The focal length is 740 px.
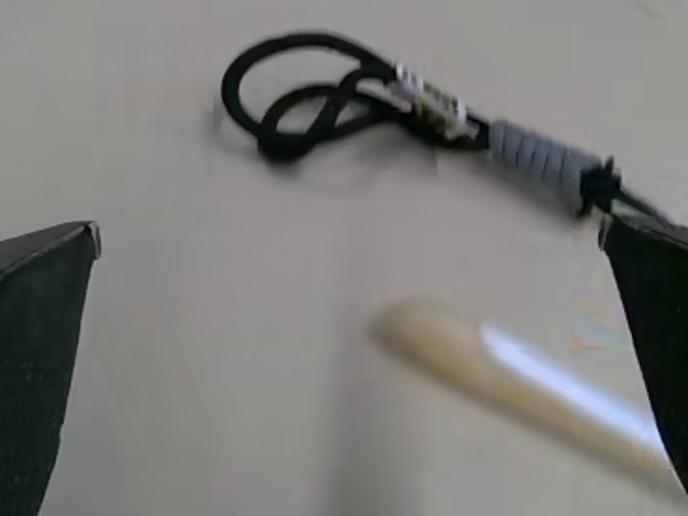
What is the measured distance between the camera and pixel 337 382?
17.2 centimetres

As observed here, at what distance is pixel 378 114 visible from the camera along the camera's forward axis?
0.23 meters

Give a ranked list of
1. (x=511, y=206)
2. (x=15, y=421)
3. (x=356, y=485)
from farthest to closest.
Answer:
(x=511, y=206), (x=356, y=485), (x=15, y=421)

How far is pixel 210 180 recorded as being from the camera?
204mm

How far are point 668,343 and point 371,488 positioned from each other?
86 mm

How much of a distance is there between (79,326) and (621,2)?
12.84 inches

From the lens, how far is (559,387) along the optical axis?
6.96 inches

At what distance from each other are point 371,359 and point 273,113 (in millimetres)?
83

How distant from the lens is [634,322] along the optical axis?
0.318ft

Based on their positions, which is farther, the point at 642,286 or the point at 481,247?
the point at 481,247

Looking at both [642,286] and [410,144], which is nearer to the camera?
[642,286]

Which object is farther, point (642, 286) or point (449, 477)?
point (449, 477)

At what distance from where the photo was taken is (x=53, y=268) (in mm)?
85

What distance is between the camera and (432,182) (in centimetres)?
22.3

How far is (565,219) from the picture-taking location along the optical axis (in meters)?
0.22

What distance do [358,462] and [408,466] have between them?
0.01 meters

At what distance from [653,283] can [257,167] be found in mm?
139

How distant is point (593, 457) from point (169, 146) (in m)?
0.14

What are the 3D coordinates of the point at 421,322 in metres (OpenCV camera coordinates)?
(0.019, 0.016, 0.185)

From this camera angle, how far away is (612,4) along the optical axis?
0.34 m

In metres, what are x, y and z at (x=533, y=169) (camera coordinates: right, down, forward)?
(0.057, -0.027, 0.221)

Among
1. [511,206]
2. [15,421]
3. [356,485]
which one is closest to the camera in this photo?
[15,421]

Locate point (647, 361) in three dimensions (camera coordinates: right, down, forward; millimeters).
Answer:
(38, 13, 93)
